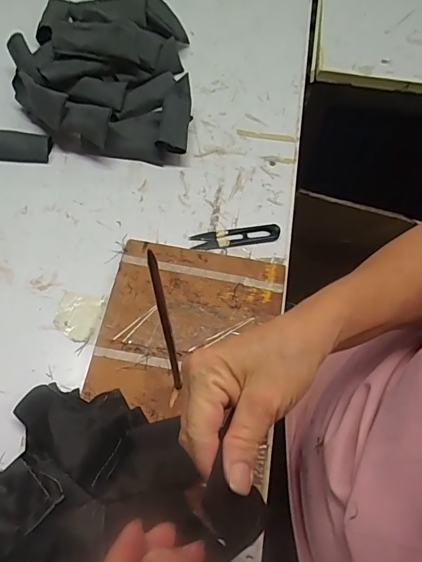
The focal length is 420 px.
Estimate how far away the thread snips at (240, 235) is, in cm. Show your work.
Opposite edges: (189, 240), (280, 228)
Real span ~ 10.5 cm
Span in pixels = sqrt((280 - 189)**2 + (240 - 228)**2) = 92 px
Depth = focal length * real span / span in pixels = 420 * 10.5 / 92 = 47.9 cm
